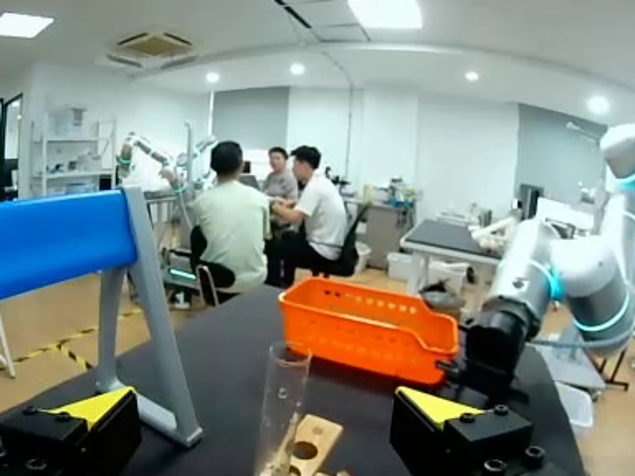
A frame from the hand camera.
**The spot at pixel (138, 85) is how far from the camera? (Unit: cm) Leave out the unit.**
467.8

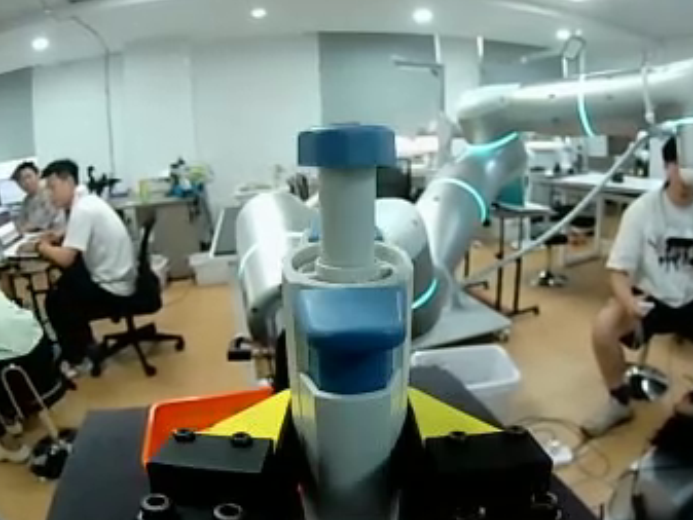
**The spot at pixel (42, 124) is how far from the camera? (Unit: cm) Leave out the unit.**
423.9

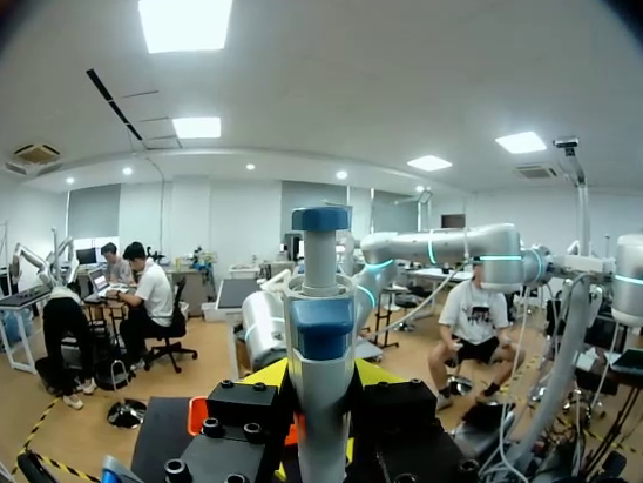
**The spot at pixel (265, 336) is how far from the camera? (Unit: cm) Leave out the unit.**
39.3

